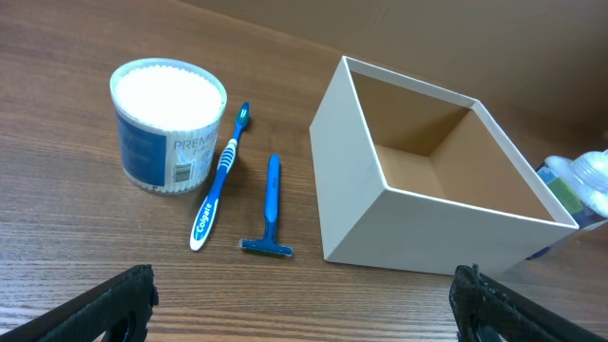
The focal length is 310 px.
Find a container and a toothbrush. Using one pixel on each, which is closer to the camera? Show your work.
Container: pixel (438, 202), depth ≈ 22.1 cm
Toothbrush: pixel (205, 217), depth ≈ 24.6 cm
Compare the depths: 22.1 < 24.6
Closer to the camera: container
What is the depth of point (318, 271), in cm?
25.8
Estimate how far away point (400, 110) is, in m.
0.380
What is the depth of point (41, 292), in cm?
18.4
